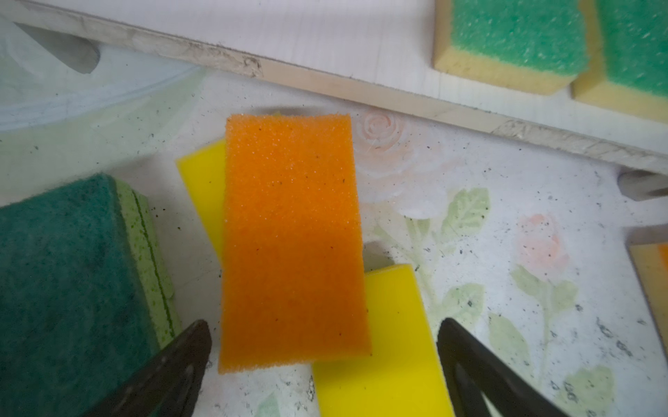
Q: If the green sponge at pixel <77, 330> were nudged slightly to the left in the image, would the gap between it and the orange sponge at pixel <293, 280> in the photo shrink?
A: No.
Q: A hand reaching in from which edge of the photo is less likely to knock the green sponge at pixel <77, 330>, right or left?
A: Right.
